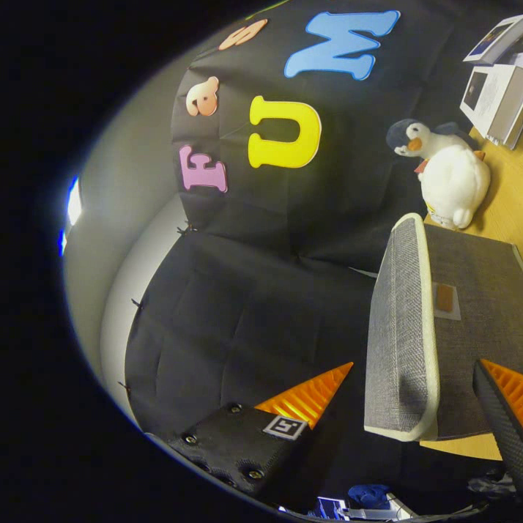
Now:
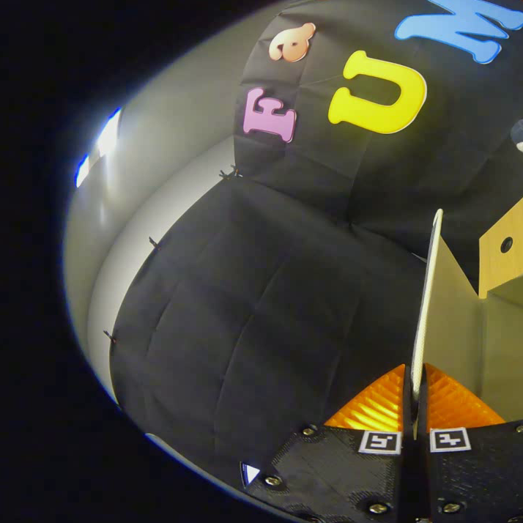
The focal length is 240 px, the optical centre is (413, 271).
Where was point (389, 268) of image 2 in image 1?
[339, 289]
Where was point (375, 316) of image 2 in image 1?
[335, 336]
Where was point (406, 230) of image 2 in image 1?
[346, 251]
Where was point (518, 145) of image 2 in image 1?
[396, 150]
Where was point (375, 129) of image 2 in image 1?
[289, 165]
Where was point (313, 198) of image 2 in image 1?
[260, 238]
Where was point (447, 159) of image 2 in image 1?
[358, 178]
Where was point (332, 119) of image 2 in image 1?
[253, 163]
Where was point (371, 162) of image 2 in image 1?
[295, 196]
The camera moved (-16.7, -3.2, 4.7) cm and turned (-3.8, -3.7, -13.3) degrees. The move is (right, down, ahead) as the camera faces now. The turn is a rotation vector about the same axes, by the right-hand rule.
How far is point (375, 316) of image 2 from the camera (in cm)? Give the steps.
In image 1: (335, 336)
Lens distortion: too large to triangulate
Depth by eye ≈ 89.9 cm
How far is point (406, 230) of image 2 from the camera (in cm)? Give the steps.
In image 1: (346, 251)
Lens distortion: too large to triangulate
Depth by eye ≈ 107.8 cm
